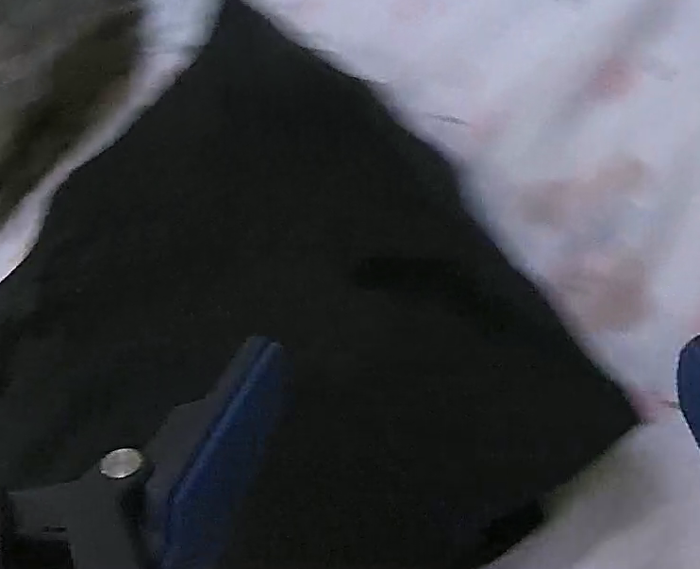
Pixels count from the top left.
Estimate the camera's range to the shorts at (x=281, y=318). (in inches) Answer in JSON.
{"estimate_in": 9.2}
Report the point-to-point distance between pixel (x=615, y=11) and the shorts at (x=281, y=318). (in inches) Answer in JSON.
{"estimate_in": 7.0}
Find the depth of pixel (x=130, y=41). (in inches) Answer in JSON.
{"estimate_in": 16.3}
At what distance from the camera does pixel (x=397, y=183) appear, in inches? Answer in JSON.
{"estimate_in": 8.5}
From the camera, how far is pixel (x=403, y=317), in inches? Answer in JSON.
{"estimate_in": 8.1}
